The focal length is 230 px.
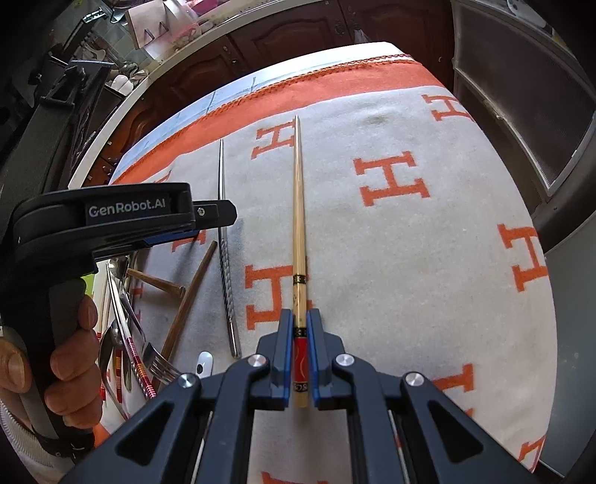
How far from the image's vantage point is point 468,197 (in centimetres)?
11.7

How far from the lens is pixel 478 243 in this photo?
107 millimetres

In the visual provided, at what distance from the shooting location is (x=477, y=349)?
8.9cm

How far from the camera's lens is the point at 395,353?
10.6 cm

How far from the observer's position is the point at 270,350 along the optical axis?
0.293ft

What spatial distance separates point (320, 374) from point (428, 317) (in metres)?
0.071

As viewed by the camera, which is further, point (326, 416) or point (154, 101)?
point (154, 101)

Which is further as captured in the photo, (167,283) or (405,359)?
(167,283)

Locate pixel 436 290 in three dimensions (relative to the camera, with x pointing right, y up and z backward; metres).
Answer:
(0.077, -0.019, -0.109)

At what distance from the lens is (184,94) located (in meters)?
0.638

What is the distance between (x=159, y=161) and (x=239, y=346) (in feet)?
1.001

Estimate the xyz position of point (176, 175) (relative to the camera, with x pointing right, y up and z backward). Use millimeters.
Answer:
(-151, 100, -239)

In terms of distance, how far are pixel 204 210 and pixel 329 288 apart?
0.304 ft

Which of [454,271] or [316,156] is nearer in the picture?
[454,271]

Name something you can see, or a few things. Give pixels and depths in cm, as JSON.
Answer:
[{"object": "orange-and-cream H-pattern cloth", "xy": [428, 261], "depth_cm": 11.6}, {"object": "bamboo chopstick", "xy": [298, 209], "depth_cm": 15.5}]

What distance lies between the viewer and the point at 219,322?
5.87 inches

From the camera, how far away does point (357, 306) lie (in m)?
0.123

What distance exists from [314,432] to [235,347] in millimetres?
75
